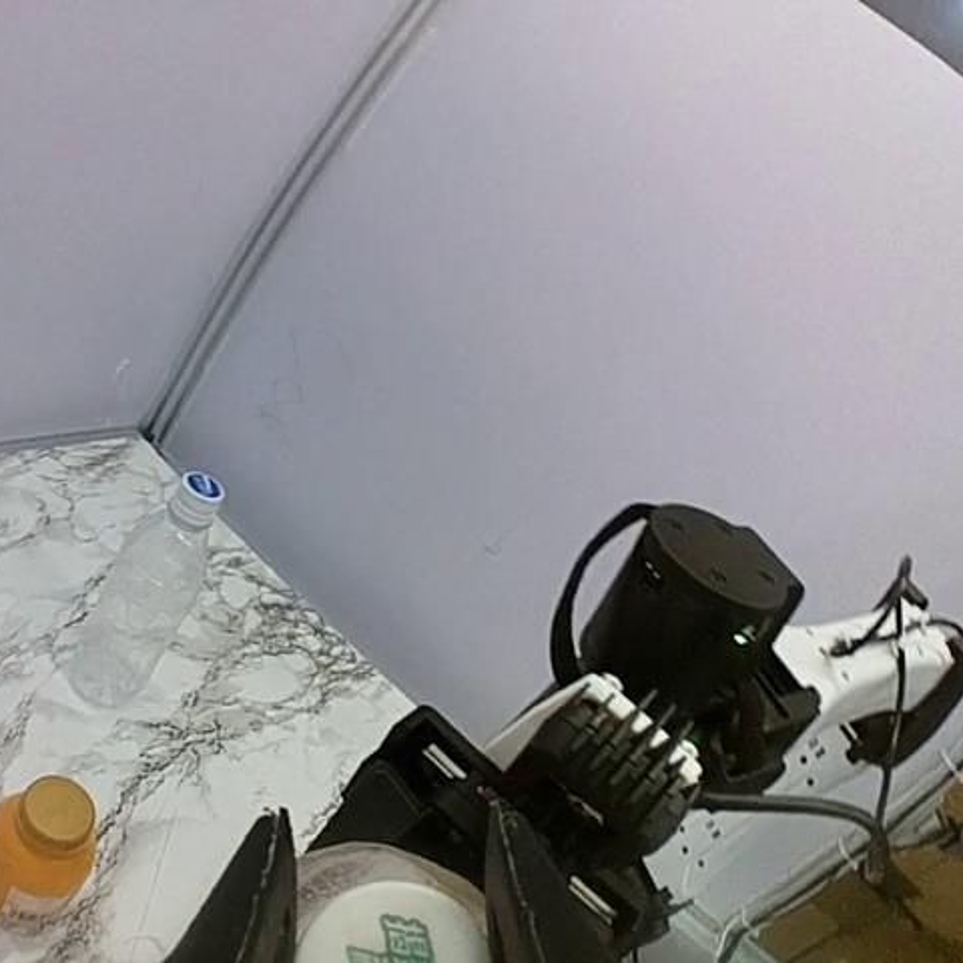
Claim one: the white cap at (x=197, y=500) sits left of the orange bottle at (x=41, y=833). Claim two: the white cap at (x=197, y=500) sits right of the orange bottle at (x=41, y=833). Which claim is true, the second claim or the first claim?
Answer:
the second claim
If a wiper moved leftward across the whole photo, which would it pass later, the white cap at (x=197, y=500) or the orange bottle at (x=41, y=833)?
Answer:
the orange bottle
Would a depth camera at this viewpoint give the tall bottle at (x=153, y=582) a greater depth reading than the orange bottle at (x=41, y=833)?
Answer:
yes
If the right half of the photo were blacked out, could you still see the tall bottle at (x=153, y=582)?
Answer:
yes
